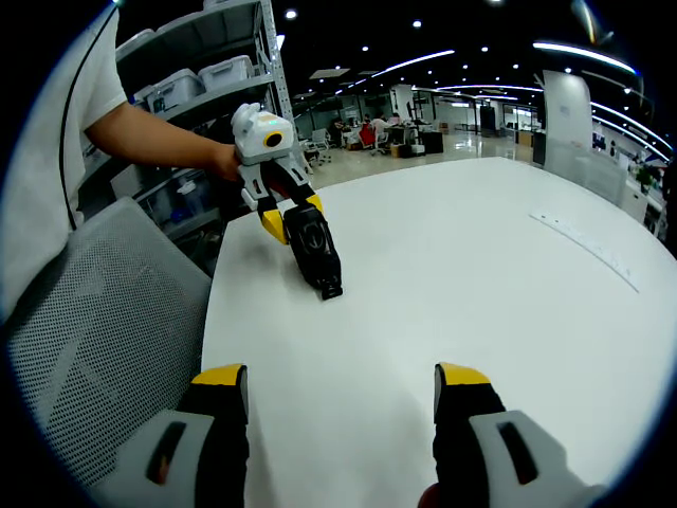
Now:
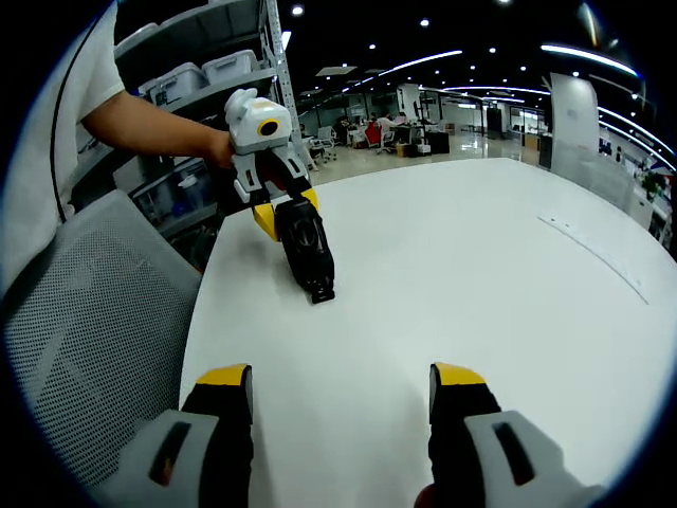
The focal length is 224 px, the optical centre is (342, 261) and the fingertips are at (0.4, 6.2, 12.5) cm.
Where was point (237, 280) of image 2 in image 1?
[241, 283]
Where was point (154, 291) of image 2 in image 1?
[166, 295]
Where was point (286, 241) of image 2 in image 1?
[294, 244]
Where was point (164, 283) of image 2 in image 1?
[175, 286]
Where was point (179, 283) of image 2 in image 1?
[190, 286]
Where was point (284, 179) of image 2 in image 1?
[287, 186]
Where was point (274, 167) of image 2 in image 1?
[278, 176]
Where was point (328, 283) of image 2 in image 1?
[337, 281]
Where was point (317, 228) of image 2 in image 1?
[324, 231]
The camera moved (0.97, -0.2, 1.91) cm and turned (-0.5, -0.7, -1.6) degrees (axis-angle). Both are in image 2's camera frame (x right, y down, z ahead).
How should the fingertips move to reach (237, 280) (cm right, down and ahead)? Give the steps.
In image 1: (241, 283)
Lens distortion: too large to triangulate
Estimated depth ~ 27.3 cm
Right of the camera ~ -13.9 cm
Down from the camera ~ 2.5 cm
From the fingertips = (right, down, depth) - fingertips = (-13.9, 2.5, 27.3) - (0.4, 6.2, 12.5) = (-14.3, -3.7, 14.8) cm
Between the fingers? no
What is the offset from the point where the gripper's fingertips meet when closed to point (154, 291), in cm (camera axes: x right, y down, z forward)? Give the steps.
In image 1: (166, 295)
Lens distortion: too large to triangulate
Estimated depth ~ 20.2 cm
Right of the camera ~ -23.1 cm
Down from the camera ~ 3.7 cm
From the fingertips = (right, down, depth) - fingertips = (-23.1, 3.7, 20.2) - (0.4, 6.2, 12.5) = (-23.5, -2.5, 7.7) cm
Between the fingers? no
